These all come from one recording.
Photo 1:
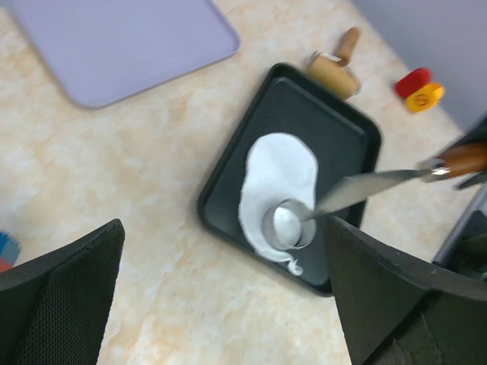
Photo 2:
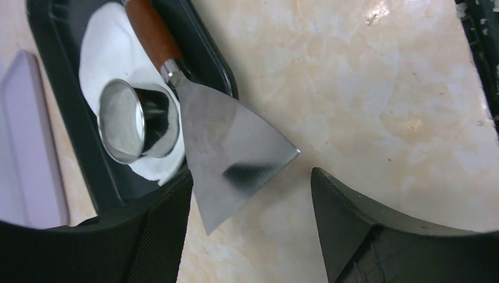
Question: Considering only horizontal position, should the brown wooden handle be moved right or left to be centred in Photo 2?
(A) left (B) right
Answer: (B) right

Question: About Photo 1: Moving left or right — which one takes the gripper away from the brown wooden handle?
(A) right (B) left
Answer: (B) left

